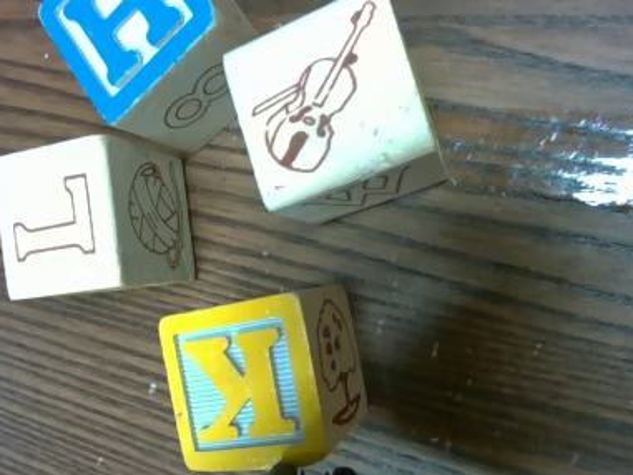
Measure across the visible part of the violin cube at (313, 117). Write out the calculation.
Actual size ~ 3.0 cm
Opposite edges: (245, 140), (416, 83)
Size in the image = sqrt((416 - 245)**2 + (140 - 83)**2) = 180 px
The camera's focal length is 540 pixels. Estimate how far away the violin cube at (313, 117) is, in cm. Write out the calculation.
Distance from the camera = focal length * actual size / size in the image = 540 * 3.0 / 180 = 9.0 cm
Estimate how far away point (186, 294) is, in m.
0.135
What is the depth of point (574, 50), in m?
0.105
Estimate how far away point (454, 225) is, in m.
0.114
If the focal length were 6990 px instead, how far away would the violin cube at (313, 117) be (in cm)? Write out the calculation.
Distance from the camera = focal length * actual size / size in the image = 6990 * 3.0 / 180 = 116.5 cm
